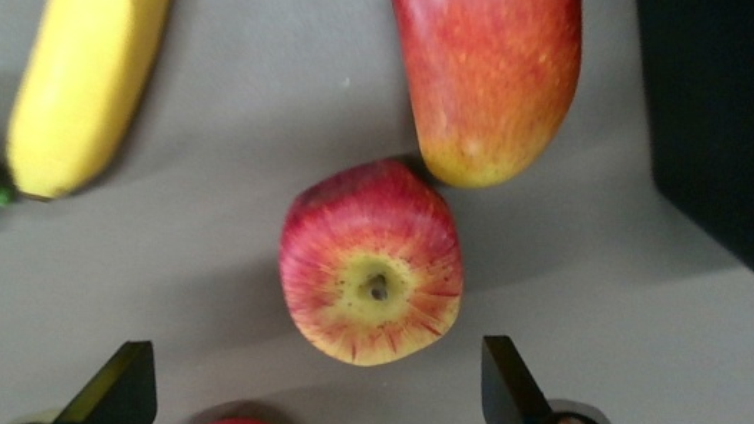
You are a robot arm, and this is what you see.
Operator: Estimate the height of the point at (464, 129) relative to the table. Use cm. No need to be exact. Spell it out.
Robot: Five centimetres
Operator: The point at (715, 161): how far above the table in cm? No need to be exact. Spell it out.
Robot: Five centimetres
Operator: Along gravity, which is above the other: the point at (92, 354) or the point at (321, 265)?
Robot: The point at (321, 265)
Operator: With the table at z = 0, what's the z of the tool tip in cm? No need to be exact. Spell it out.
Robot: Eight centimetres
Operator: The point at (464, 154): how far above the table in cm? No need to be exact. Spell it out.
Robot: Four centimetres
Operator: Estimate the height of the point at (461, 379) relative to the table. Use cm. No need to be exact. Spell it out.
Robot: Zero centimetres
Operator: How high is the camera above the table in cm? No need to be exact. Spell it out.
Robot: Twenty-three centimetres
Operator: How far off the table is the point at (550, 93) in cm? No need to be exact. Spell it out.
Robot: Five centimetres
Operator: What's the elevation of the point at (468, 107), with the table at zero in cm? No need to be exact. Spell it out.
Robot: Five centimetres
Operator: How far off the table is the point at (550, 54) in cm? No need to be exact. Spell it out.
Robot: Five centimetres
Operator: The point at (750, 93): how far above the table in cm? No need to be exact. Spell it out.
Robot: Seven centimetres
